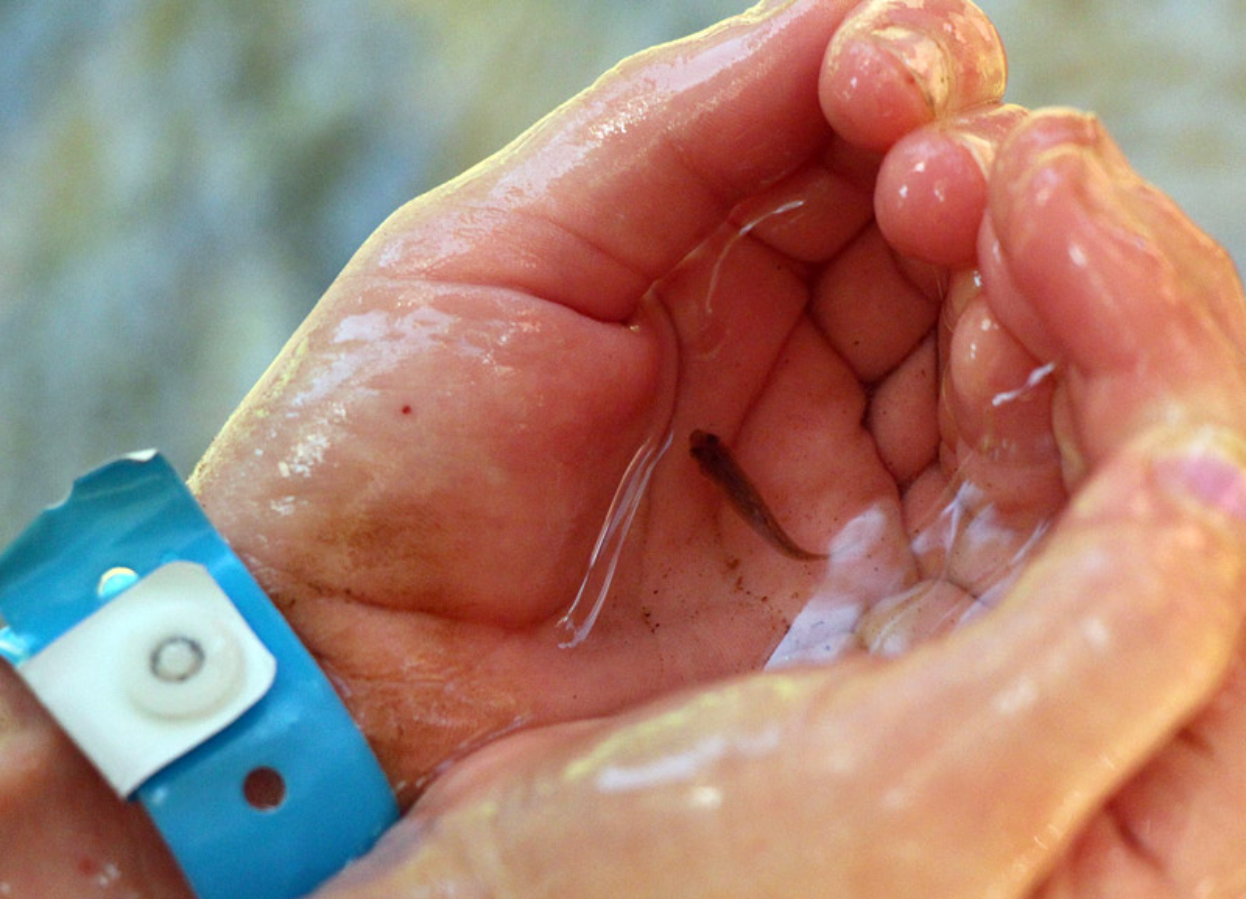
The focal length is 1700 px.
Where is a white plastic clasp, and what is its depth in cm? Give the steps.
Position in the image: (153, 672)
Edge pixels: (59, 722), (243, 622)
Span in pixels = sqrt((243 - 59)^2 + (722 - 622)^2) = 209 px
Actual span ≈ 2.2 cm
Distance from the camera = focal length * actual span / span in pixels = 1700 * 2.2 / 209 = 17.9 cm
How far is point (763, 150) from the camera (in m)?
0.208
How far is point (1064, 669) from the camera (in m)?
0.147
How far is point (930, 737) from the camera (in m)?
0.147
